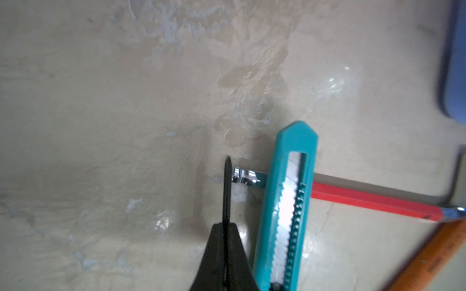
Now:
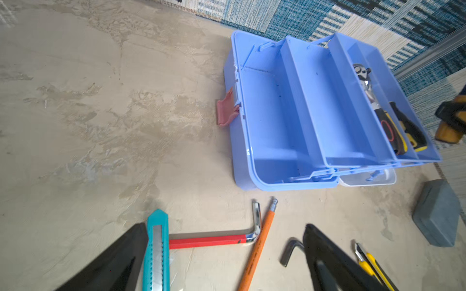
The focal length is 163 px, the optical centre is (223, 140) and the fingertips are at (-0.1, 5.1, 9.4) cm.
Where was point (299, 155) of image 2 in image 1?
out of view
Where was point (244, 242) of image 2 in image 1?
[432, 219]
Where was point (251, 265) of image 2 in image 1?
[437, 260]
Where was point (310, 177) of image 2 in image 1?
out of view
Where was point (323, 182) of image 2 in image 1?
out of view
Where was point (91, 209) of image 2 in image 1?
[174, 96]
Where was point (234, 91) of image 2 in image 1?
out of view
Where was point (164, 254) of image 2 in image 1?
[304, 205]
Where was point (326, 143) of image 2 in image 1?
out of view
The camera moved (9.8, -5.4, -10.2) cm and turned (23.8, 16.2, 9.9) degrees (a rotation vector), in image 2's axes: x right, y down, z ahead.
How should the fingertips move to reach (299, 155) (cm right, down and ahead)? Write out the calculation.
Match in image 1: out of view, so can't triangulate
Estimated depth ≈ 31.6 cm
Right of the camera ≈ 14.7 cm
Down from the camera ≈ 2.7 cm
From the fingertips = (right, down, depth) - fingertips = (14.7, 2.7, 31.6) - (-0.1, 5.1, 9.4) = (14.8, -2.4, 22.2) cm
Would the fingertips close on that exact spot? no
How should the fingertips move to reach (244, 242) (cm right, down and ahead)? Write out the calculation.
Match in image 1: (432, 219)
Lens distortion: small
Without the rotation = (432, 219) rotated by (-23.8, -16.2, -9.9) degrees = (386, 248)
Disparity in x = 386 - 244 = 142 px
Pixels from centre = 386 - 223 = 163 px
Depth = (focal length * move right - pixels from centre * move ahead) / disparity = (163 * 9.8 - 163 * (-10.2)) / 142 = (1597.4 - (-1662.6)) / 142 = 3260 / 142 = 23.0 cm
Right of the camera ≈ 2.9 cm
Down from the camera ≈ 13.4 cm
From the fingertips = (right, down, depth) - fingertips = (2.9, 13.4, 23.0) - (-0.1, 5.1, 9.4) = (3.0, 8.3, 13.6) cm
Would the fingertips close on that exact spot? no
